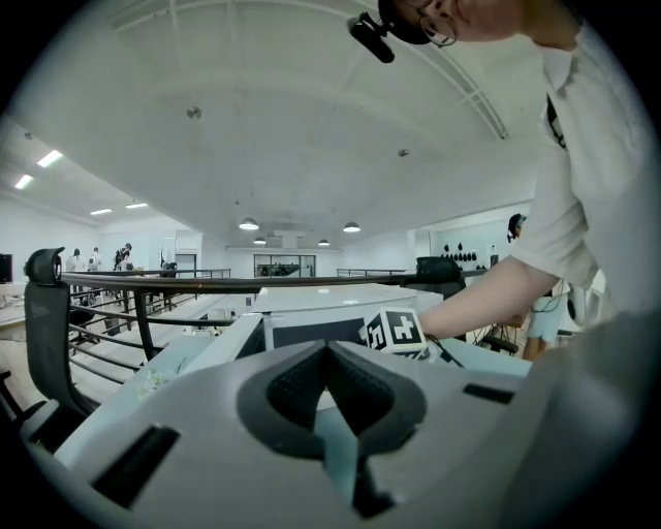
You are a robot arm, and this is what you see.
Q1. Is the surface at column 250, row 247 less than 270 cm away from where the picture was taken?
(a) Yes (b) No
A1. (b)

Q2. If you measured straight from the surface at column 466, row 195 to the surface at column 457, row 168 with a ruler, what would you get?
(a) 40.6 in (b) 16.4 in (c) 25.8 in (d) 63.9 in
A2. (c)

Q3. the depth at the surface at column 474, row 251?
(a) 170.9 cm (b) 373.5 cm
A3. (b)

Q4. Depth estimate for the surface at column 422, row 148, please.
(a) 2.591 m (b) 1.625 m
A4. (a)

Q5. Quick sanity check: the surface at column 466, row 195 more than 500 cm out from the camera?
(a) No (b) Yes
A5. (a)

